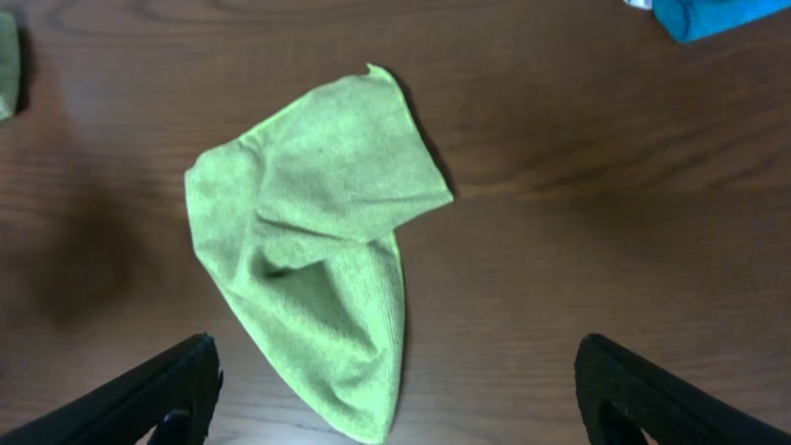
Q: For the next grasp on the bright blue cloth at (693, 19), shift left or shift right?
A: right
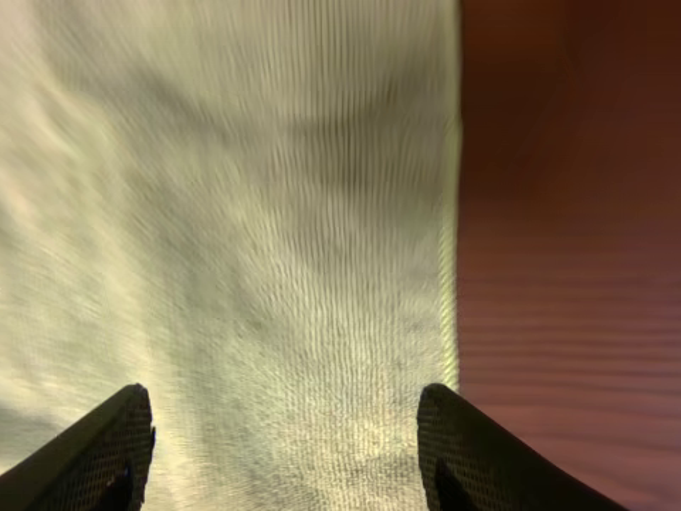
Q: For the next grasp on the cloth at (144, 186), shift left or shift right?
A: left
